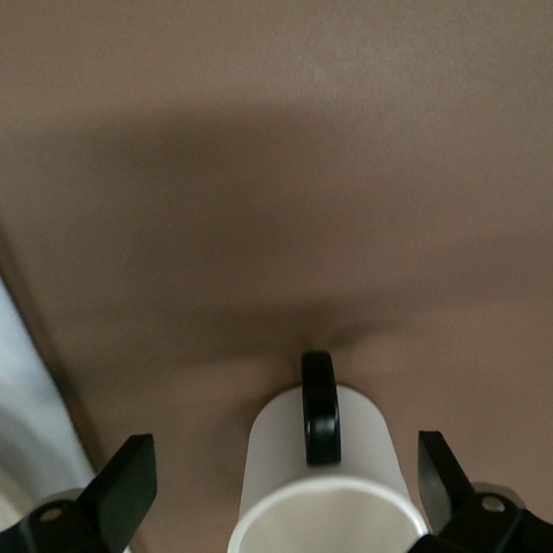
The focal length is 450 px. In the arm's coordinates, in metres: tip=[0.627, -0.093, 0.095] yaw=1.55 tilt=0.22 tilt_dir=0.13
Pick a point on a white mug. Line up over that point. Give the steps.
White mug: pixel (350, 506)
Spot straight below the gripper: (289, 323)
Error right in the picture ≈ 0.027 m
Error up in the picture ≈ -0.062 m
Picture right, in the arm's axes = (cos(yaw), sin(yaw)) = (cos(1.55), sin(1.55)) = (0.021, 1.000)
Picture up, in the arm's axes = (-sin(yaw), cos(yaw)) = (-1.000, 0.021)
Move = error right × picture right + error up × picture up = 0.027 × (0.021, 1.000) + (-0.062) × (-1.000, 0.021) = (0.063, 0.026) m
Goal = tip + move = (0.627, -0.093) + (0.063, 0.026) = (0.690, -0.067) m
Length of the move = √(0.063² + 0.026²) = 0.068 m
Lined up already (within 0.02 m)? 0.068 ≥ 0.02, so no
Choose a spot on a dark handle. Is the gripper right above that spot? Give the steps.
Dark handle: pixel (317, 368)
Spot straight below the gripper: (289, 323)
Error right in the picture ≈ 0.014 m
Error up in the picture ≈ -0.009 m
Picture right, in the arm's axes = (cos(yaw), sin(yaw)) = (cos(1.55), sin(1.55)) = (0.021, 1.000)
Picture up, in the arm's axes = (-sin(yaw), cos(yaw)) = (-1.000, 0.021)
Move = error right × picture right + error up × picture up = 0.014 × (0.021, 1.000) + (-0.009) × (-1.000, 0.021) = (0.009, 0.014) m
Goal = tip + move = (0.627, -0.093) + (0.009, 0.014) = (0.636, -0.079) m
Length of the move = √(0.009² + 0.014²) = 0.017 m
Lined up (within 0.02 m)? 0.017 < 0.02, so yes
